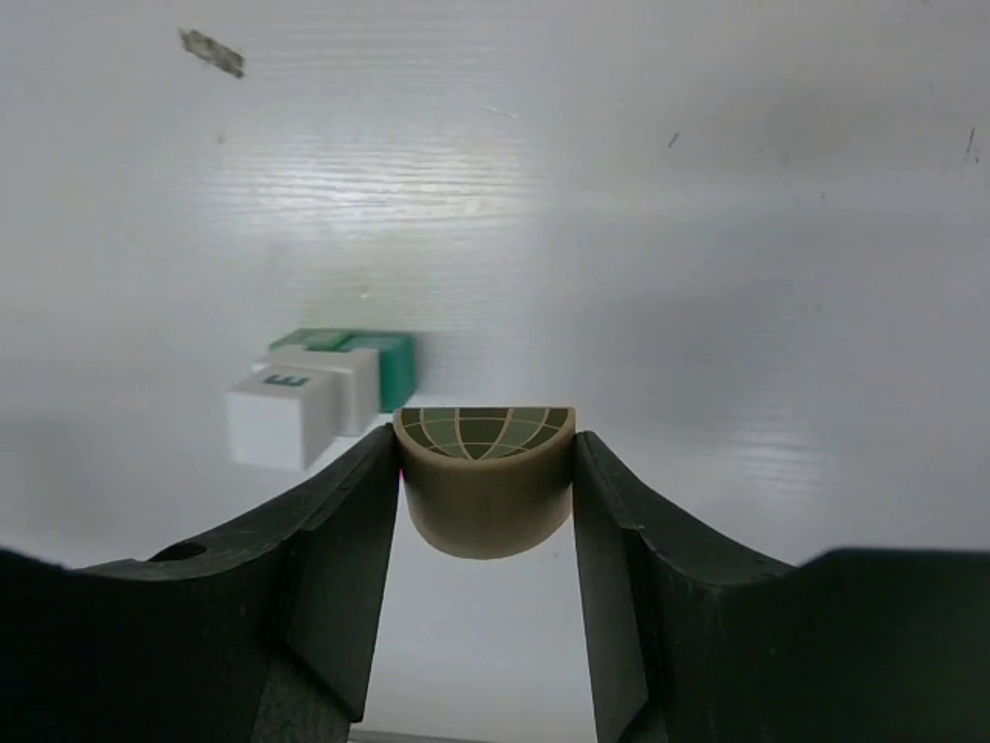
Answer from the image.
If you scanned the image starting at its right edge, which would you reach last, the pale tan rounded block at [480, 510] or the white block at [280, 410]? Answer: The white block
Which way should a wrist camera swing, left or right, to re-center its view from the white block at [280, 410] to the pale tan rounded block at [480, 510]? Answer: Right
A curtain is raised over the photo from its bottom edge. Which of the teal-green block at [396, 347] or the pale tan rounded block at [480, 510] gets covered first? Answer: The pale tan rounded block
